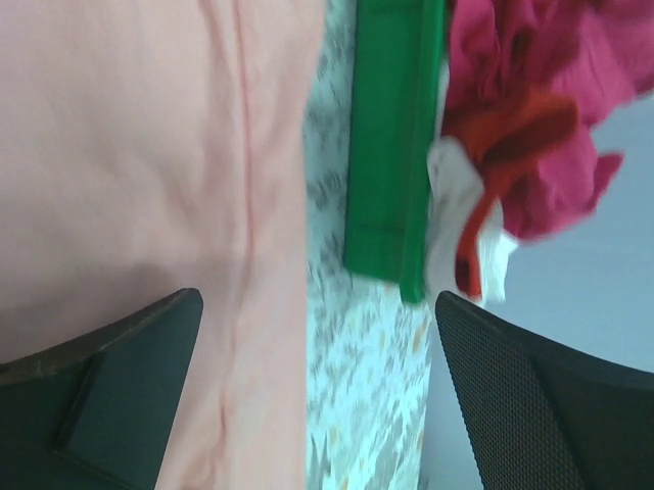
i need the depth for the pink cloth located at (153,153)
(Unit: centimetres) about 14.7cm
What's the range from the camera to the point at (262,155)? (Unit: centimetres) about 20.4cm
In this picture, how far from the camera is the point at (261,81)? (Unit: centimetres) about 19.4cm
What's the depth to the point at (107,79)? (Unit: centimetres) about 12.8cm
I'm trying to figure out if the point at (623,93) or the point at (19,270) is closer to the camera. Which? the point at (19,270)
